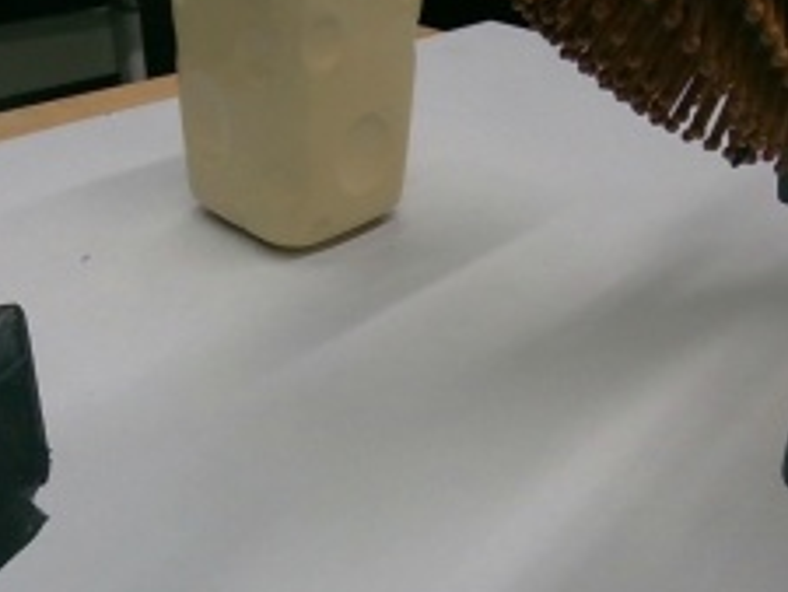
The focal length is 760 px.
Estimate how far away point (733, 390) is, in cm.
27.5
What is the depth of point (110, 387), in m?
0.257
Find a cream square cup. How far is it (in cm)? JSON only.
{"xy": [295, 12], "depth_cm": 26.7}
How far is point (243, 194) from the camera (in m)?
0.324
